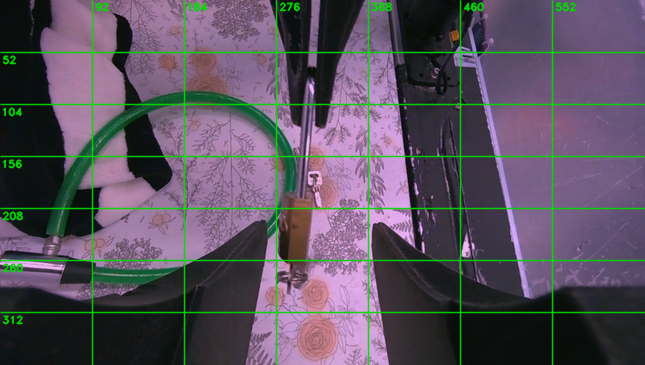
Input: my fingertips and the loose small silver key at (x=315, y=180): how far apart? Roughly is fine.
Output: About 21 cm.
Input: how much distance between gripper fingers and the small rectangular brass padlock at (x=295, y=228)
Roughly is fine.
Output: About 2 cm.
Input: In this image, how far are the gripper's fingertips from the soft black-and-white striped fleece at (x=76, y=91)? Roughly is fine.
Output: About 27 cm.
